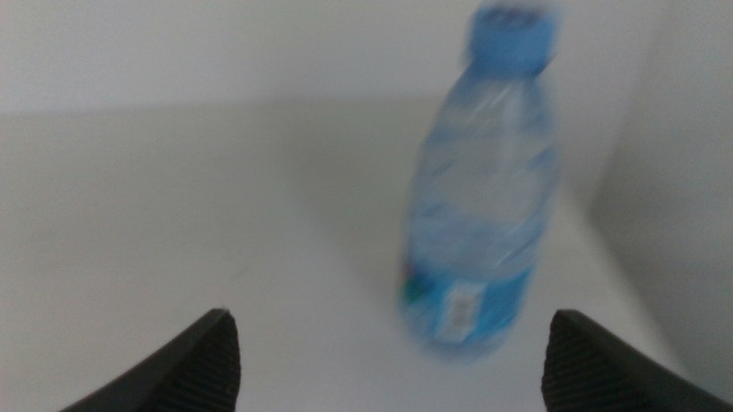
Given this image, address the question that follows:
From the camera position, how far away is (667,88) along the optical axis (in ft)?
1.638

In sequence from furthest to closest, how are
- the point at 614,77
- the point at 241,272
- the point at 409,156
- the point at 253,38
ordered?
the point at 614,77 → the point at 253,38 → the point at 409,156 → the point at 241,272

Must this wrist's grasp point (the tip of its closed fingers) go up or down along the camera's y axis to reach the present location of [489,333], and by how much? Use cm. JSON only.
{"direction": "down", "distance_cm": 3.4}

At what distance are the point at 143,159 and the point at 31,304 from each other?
0.507 ft

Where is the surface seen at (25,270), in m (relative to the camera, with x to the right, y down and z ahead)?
(-0.209, 0.040, 0.319)

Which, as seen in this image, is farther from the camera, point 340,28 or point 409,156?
point 340,28

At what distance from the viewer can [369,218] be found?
371mm

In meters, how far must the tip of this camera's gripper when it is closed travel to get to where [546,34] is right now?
0.133

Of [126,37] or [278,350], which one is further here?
[126,37]

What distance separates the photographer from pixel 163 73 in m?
0.473

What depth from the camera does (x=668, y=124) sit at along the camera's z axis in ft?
1.644

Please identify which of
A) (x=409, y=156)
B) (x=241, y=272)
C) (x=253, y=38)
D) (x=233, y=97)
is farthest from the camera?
(x=233, y=97)

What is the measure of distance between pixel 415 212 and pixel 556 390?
137 millimetres

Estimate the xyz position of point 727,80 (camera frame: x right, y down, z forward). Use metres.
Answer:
(0.297, -0.103, 0.427)

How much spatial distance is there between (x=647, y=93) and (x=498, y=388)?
0.399 m

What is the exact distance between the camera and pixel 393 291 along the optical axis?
314 millimetres

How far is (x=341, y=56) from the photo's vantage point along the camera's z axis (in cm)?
48.9

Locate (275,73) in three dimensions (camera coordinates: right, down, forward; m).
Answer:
(-0.086, -0.124, 0.490)

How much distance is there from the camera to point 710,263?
17.97 inches

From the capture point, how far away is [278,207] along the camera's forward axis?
37.8 centimetres

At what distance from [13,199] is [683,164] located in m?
0.562

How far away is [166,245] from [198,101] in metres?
0.200

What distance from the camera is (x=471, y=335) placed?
0.265 metres

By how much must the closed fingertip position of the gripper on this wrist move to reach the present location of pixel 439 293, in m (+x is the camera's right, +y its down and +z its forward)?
(0.028, 0.011, 0.131)

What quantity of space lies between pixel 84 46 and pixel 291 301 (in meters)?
0.310

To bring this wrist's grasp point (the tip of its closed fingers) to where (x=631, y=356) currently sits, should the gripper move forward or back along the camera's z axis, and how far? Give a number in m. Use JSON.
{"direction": "back", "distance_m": 0.026}

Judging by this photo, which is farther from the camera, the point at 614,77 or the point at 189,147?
the point at 614,77
